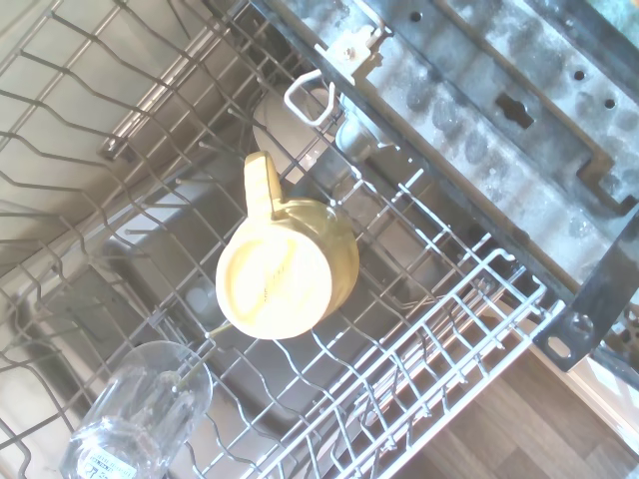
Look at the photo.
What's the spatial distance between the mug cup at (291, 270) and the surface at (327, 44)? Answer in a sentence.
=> The distance separating the mug cup at (291, 270) and the surface at (327, 44) is roughly 15.3 cm.
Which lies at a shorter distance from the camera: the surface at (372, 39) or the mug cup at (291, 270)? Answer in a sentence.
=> Of the surface at (372, 39) and the mug cup at (291, 270), the camera is closer to the surface at (372, 39).
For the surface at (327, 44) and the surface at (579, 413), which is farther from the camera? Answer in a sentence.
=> Of the surface at (327, 44) and the surface at (579, 413), the one sitting further away is the surface at (579, 413).
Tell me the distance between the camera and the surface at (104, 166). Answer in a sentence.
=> The surface at (104, 166) has a depth from the camera of 55.1 cm.
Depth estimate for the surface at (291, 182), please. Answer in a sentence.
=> The range from the camera to the surface at (291, 182) is 52.6 cm.
